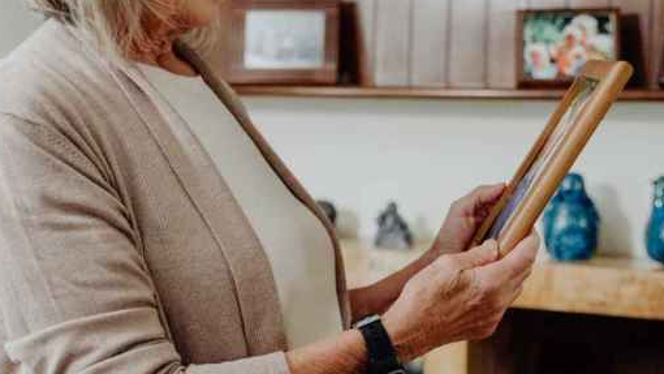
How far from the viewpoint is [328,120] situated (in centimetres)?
277

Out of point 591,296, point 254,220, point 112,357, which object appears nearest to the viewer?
point 112,357

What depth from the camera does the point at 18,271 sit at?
3.01 ft

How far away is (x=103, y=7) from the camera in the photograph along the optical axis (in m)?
1.02

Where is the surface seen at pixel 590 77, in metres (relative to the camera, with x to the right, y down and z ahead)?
(0.29, -0.12, 1.18)

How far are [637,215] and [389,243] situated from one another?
23.0 inches

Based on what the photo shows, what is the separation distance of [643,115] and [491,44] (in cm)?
40

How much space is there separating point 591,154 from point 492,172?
24cm

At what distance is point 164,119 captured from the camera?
1.06 metres

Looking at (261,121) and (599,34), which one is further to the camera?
(261,121)

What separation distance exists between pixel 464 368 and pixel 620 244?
50cm

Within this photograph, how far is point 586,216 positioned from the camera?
7.79 ft

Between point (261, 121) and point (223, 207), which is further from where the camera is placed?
point (261, 121)

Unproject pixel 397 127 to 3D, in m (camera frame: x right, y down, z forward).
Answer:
(0.17, -0.15, 2.70)

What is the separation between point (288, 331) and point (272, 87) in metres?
1.68

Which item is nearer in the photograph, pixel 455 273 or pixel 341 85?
pixel 455 273

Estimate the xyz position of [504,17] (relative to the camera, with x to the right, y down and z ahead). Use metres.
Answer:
(0.42, -0.41, 2.55)

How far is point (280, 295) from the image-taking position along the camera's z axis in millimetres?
1062

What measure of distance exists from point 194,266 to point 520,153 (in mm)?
1688

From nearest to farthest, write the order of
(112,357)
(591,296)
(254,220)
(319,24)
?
(112,357) < (254,220) < (591,296) < (319,24)

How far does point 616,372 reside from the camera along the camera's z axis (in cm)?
258

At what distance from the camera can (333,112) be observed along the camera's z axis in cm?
277

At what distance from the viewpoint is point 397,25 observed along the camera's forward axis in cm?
266
